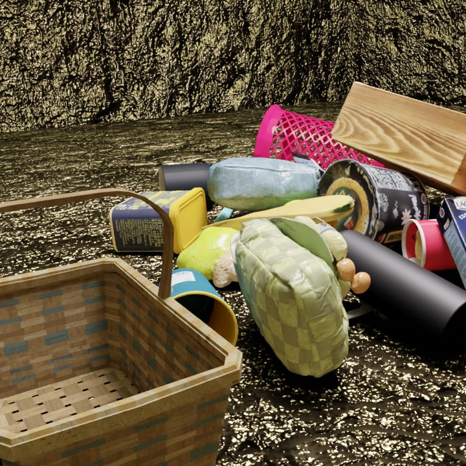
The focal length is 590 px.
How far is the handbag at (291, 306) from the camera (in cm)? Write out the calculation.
Edges: (301, 217), (302, 376)
Physical size ≈ 15.2 cm
Size in the image = sqrt((302 - 301)^2 + (376 - 217)^2) = 159 px
Distance = focal length * physical size / size in the image = 590 * 15.2 / 159 = 56.4 cm
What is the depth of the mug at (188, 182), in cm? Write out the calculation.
Edges: (159, 186), (207, 186)
Physical size ≈ 9.1 cm
Size in the image = 207 - 159 = 48 px
Distance = focal length * physical size / size in the image = 590 * 9.1 / 48 = 111.9 cm
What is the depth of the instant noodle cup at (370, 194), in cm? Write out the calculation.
Edges: (318, 183), (427, 218)
Physical size ≈ 15.8 cm
Size in the image = sqrt((427 - 318)^2 + (218 - 183)^2) = 114 px
Distance = focal length * physical size / size in the image = 590 * 15.8 / 114 = 81.8 cm
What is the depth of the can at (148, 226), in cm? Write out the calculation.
Edges: (110, 226), (207, 219)
Physical size ≈ 14.8 cm
Size in the image = sqrt((207 - 110)^2 + (226 - 219)^2) = 97 px
Distance = focal length * physical size / size in the image = 590 * 14.8 / 97 = 90.0 cm
